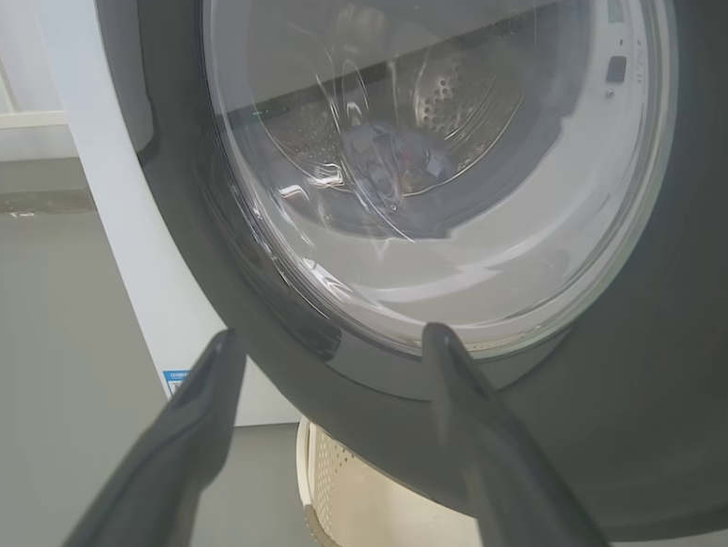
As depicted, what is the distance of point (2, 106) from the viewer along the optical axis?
3.290ft

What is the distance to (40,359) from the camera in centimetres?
75.0

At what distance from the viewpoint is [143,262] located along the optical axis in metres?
0.462

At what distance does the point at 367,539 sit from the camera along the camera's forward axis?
0.524 meters

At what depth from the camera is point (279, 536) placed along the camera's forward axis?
0.525m

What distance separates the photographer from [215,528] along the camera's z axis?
0.531 metres

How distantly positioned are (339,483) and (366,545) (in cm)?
7.5

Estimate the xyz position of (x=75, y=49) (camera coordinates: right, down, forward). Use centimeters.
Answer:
(-23.3, -18.0, 34.6)

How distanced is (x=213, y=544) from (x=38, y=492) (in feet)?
0.819

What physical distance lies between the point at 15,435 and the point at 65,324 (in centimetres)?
24.5

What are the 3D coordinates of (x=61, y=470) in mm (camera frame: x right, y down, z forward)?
(-401, 262, 587)

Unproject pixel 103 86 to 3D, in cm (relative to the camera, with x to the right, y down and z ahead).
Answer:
(-21.9, -15.6, 36.4)

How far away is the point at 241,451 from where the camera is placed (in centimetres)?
61.2

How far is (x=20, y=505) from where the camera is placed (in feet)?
1.798

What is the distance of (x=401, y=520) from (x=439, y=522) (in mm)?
44

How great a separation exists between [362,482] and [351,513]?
0.141 feet

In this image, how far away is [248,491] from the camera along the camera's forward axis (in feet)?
1.867
